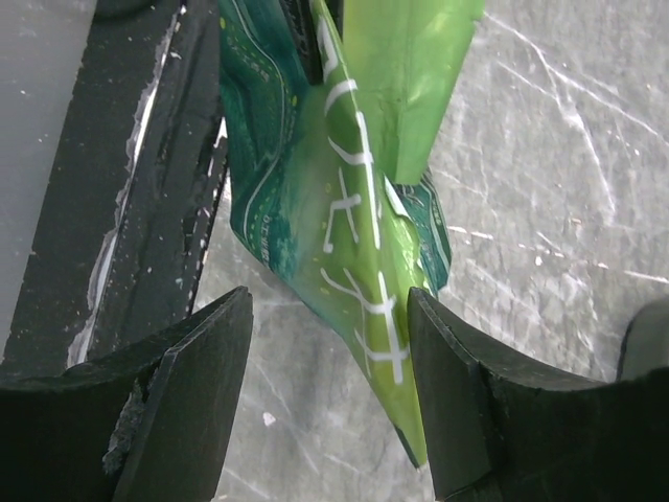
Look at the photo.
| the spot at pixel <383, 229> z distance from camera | 5.6 inches. |
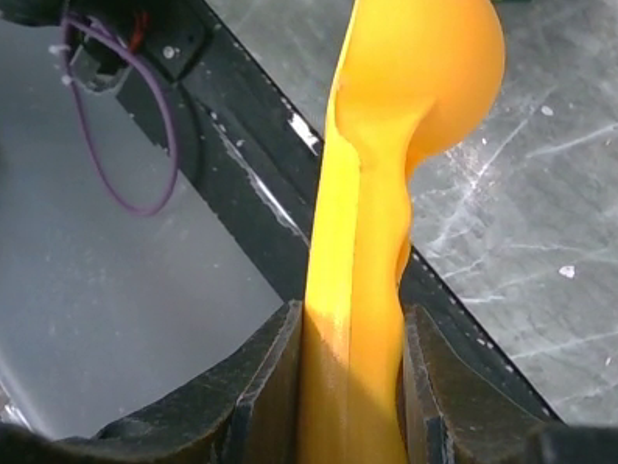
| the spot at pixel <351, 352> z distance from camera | 4.8 inches. |
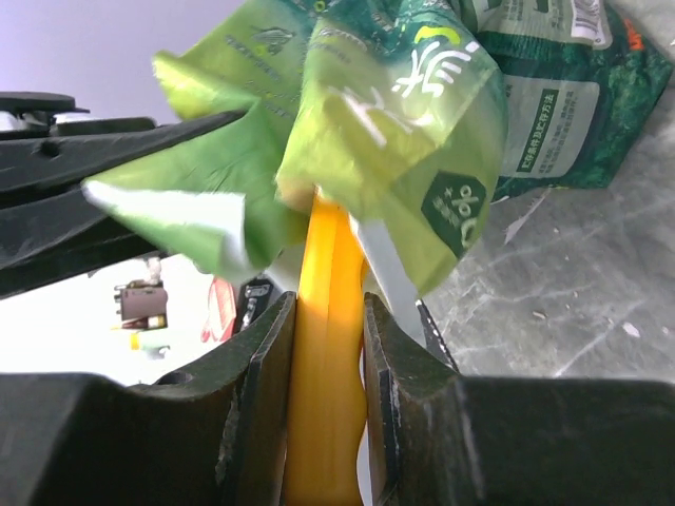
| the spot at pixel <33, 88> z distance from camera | 22.5 inches. |
